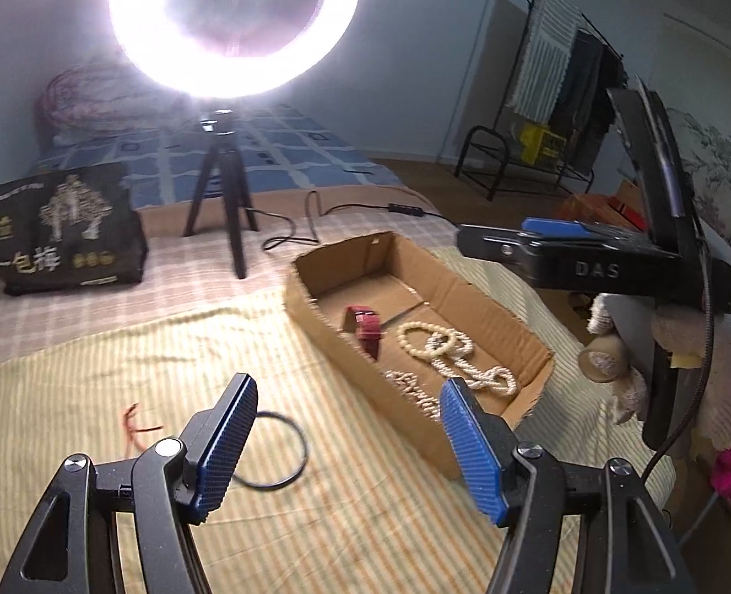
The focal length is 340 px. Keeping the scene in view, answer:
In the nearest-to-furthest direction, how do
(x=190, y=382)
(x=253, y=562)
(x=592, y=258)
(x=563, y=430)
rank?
(x=592, y=258), (x=253, y=562), (x=190, y=382), (x=563, y=430)

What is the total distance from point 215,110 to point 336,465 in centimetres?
38.7

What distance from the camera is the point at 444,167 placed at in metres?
2.17

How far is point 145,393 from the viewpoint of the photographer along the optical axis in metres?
0.25

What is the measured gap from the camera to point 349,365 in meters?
0.30

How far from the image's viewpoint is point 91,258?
0.29 meters

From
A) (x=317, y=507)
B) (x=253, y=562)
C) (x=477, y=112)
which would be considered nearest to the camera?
(x=253, y=562)

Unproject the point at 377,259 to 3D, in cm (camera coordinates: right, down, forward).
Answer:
(1.5, -4.9, 44.7)

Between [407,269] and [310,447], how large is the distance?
0.26 m

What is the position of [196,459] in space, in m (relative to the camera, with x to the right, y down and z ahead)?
(-0.042, 0.041, 0.071)

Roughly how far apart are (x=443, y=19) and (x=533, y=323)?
6.436ft

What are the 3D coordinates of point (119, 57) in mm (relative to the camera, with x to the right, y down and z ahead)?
(-708, -708, 604)

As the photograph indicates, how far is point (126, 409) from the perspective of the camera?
0.764 feet

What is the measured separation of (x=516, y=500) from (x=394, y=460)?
0.23 m

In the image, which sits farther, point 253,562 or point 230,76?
point 230,76

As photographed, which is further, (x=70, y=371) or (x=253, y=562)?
(x=70, y=371)

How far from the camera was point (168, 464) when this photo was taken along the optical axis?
6.6 centimetres

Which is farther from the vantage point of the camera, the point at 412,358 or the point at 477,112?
the point at 477,112

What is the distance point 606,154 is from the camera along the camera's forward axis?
249.5cm

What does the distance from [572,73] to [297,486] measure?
257.5 centimetres

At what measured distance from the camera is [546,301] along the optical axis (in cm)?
118.3

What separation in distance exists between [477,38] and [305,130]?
5.106ft

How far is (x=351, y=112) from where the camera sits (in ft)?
5.60
